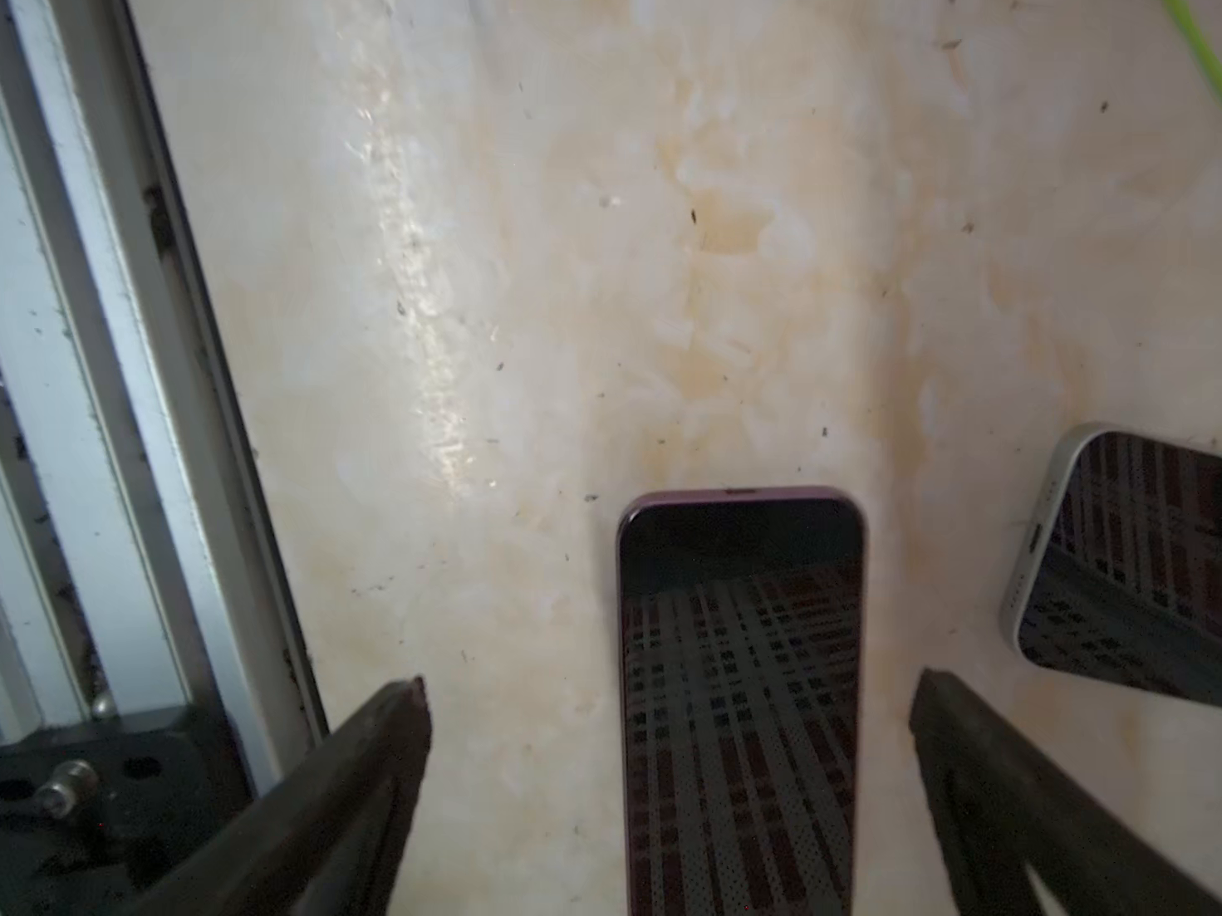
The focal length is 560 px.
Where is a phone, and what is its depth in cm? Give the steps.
Pixel: (741, 568)
Opposite edges: (621, 704), (858, 699)
Span in pixels = √((858 - 621)² + (704 - 699)²) = 237 px
Physical span ≈ 7.5 cm
Distance from the camera = focal length × physical span / span in pixels = 560 × 7.5 / 237 = 17.7 cm
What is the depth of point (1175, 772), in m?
0.196
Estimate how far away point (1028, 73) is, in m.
0.153
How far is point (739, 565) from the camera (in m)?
0.167
